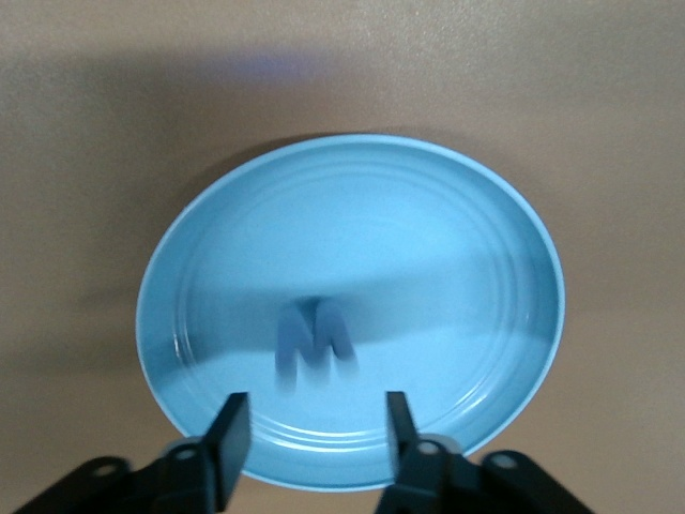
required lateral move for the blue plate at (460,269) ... right
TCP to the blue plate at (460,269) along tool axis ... 4.2 centimeters
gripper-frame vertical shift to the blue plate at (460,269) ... up 5.0 centimeters
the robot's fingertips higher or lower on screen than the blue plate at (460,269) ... lower
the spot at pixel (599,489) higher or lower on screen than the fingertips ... lower
